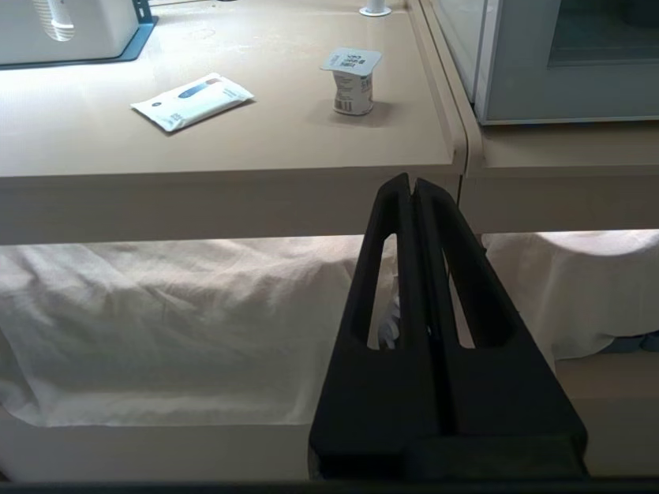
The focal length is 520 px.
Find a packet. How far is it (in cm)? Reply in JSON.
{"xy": [204, 98], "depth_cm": 65.4}
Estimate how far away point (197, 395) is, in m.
0.879
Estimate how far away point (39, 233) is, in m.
0.584
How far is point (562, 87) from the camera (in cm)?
56.3
